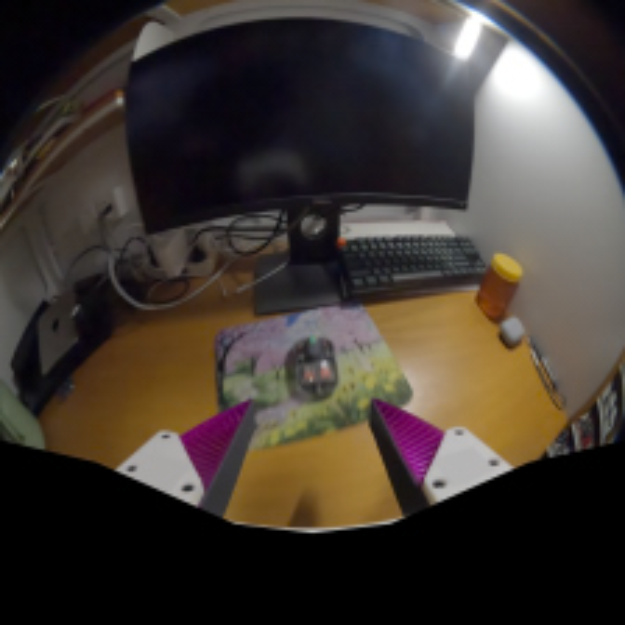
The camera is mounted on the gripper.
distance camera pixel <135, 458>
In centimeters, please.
6.8 cm.
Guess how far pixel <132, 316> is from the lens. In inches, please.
16.9 in.
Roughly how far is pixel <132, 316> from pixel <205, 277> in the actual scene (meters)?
0.197 m.
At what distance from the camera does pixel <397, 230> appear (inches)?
21.8 in.
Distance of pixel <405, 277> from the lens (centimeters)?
42.3 cm.
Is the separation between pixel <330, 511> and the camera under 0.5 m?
Yes.
